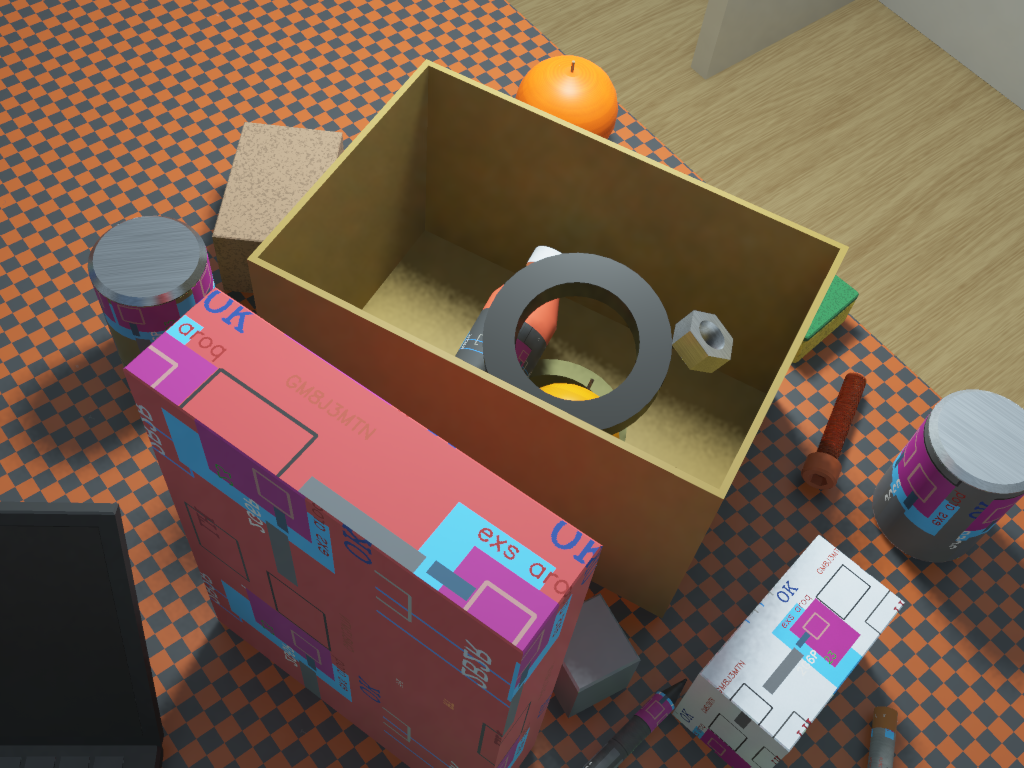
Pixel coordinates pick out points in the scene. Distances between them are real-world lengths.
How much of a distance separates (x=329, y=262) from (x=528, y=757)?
13.31 inches

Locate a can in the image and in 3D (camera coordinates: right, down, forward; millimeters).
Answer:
[953,477], at (268, 57, 690)

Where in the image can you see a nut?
(702, 342)

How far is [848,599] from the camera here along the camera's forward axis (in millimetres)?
668

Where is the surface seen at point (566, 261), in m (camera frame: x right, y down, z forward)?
(0.034, -0.076, 0.705)

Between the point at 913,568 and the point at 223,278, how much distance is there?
528 millimetres

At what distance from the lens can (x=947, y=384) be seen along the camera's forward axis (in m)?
1.80

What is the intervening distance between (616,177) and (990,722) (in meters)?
0.42

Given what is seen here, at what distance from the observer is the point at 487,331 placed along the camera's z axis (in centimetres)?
69.3

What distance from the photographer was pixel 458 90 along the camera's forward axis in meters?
0.76

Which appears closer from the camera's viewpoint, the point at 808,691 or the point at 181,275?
the point at 808,691

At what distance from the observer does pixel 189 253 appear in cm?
72.8

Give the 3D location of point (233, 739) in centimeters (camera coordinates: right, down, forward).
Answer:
(-16.5, 21.1, 67.4)

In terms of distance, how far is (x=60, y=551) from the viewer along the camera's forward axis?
55.9 cm

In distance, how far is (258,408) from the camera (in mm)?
467

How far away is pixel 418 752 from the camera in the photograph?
0.63 meters

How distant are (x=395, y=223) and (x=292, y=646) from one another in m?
0.33

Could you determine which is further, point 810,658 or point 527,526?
point 810,658

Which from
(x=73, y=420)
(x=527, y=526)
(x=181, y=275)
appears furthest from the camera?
(x=73, y=420)
